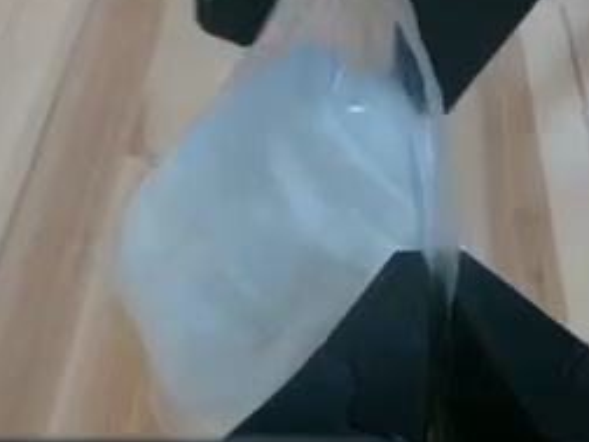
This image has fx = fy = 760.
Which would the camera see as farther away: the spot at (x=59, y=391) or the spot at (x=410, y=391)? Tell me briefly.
Farther: the spot at (x=59, y=391)

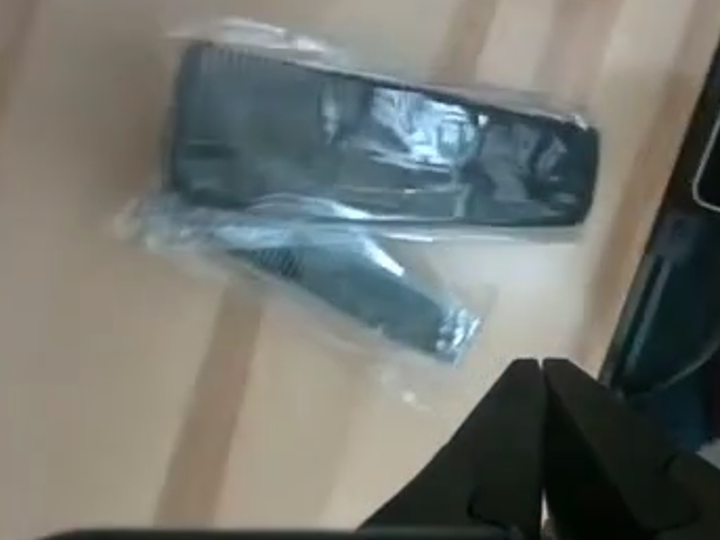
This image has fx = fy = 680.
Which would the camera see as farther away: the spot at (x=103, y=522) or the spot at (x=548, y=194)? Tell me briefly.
Farther: the spot at (x=548, y=194)

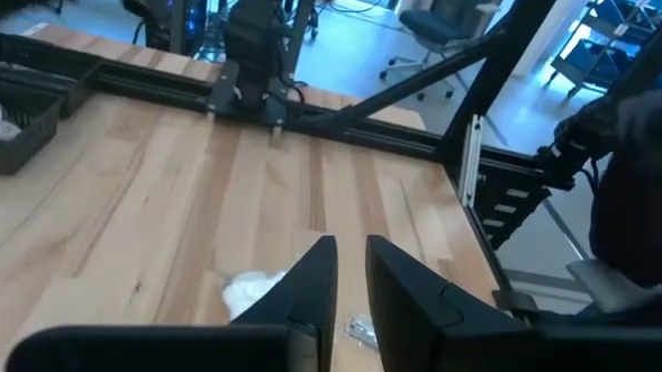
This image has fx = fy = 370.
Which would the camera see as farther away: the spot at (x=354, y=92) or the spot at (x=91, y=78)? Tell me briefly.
Farther: the spot at (x=354, y=92)

